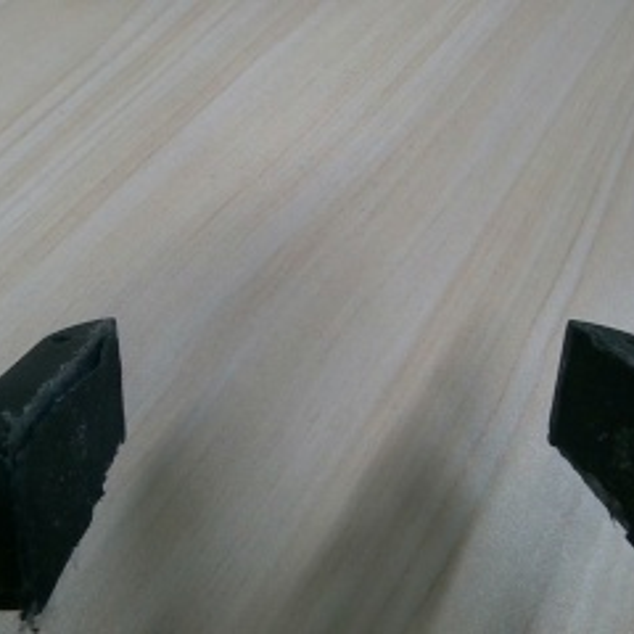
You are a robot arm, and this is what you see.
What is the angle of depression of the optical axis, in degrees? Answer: Roughly 62°.
